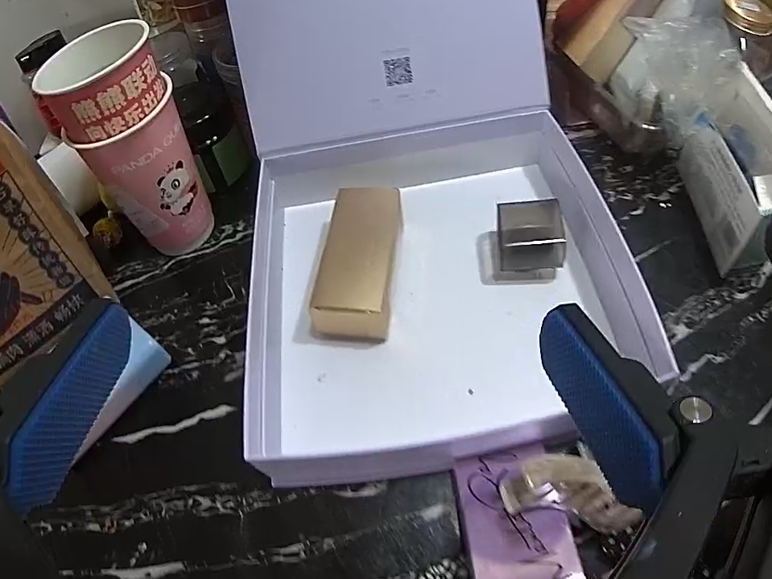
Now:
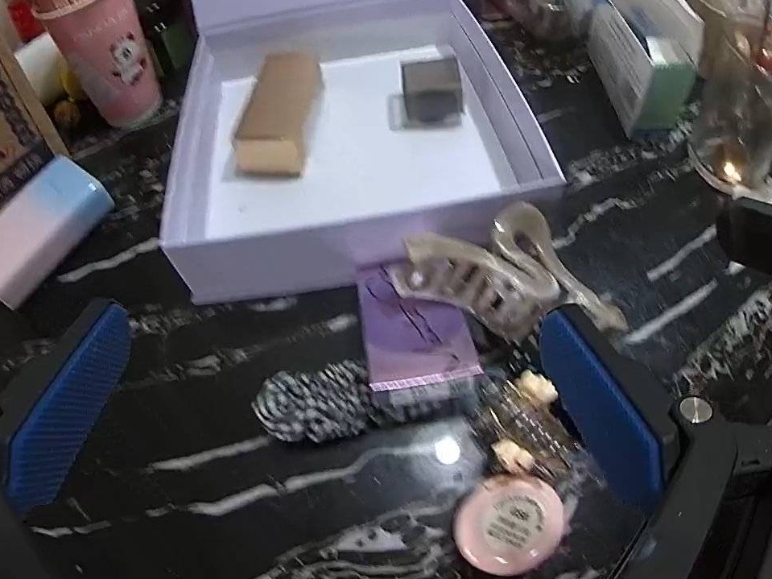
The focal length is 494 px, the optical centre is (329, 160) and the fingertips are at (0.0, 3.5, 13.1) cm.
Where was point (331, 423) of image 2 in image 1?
out of view
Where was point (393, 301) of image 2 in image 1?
[496, 504]
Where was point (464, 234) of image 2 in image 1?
[576, 445]
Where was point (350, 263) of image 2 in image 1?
[447, 456]
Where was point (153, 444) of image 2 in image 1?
out of view
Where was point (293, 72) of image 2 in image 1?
[372, 218]
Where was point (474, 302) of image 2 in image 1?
[580, 507]
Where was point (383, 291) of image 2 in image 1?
[484, 491]
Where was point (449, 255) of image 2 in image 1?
[566, 478]
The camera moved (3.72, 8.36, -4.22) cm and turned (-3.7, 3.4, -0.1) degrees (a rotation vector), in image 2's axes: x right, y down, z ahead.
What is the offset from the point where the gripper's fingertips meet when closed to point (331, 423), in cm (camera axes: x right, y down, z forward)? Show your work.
Match in image 1: out of view, so can't triangulate
Depth ≈ 20.9 cm
Right of the camera ≈ 0.1 cm
Down from the camera ≈ 12.4 cm
Offset = (right, down, depth) − fingertips = (0.1, 12.4, 20.9) − (0.0, 3.5, 13.1) = (0.1, 8.9, 7.8) cm
Would closing now pinch that exact spot? no
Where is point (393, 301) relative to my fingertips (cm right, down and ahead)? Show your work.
Match in image 1: (496, 504)
Lens distortion: too large to triangulate
Depth ≈ 24.8 cm
Right of the camera ≈ 3.3 cm
Down from the camera ≈ 7.4 cm
Offset = (right, down, depth) − fingertips = (3.3, 7.4, 24.8) − (0.0, 3.5, 13.1) = (3.3, 3.9, 11.7) cm
Would closing now pinch that exact spot? no
